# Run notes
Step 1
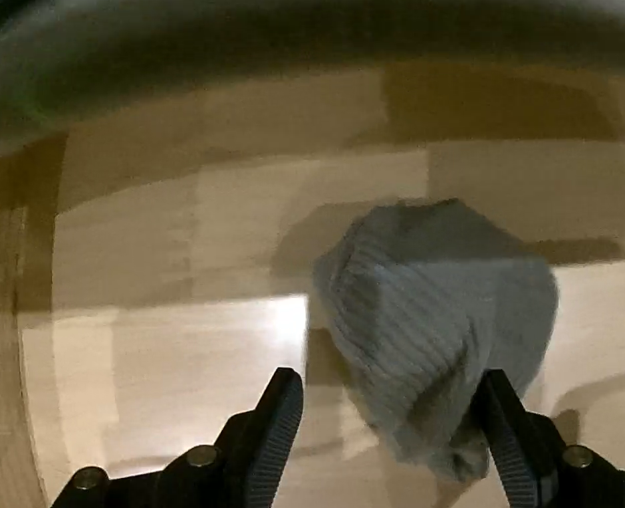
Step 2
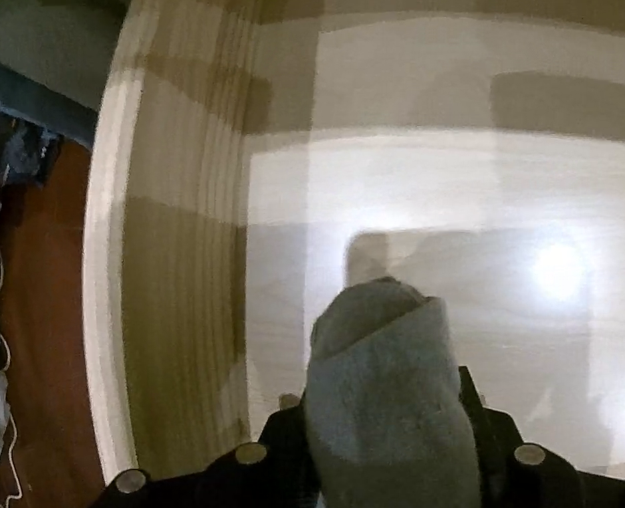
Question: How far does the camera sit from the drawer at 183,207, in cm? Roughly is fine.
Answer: 13 cm

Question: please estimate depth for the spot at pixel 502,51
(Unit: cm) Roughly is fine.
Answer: 14 cm

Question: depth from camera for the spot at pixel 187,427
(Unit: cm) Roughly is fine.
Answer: 12 cm

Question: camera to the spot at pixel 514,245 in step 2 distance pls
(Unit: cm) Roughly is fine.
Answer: 14 cm

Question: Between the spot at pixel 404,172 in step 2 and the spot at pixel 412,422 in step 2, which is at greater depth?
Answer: The spot at pixel 404,172 in step 2

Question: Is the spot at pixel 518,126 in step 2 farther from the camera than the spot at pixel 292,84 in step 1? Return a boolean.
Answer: False

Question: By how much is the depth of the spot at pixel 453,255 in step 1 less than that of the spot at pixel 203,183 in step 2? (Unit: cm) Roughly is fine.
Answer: 2 cm

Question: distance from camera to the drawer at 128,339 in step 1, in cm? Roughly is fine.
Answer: 16 cm

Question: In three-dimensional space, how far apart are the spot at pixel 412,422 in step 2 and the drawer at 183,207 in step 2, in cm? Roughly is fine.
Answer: 9 cm

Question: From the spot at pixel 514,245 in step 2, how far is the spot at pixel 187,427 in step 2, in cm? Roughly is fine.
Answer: 13 cm

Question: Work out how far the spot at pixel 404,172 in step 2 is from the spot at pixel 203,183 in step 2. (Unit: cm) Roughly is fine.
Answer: 7 cm

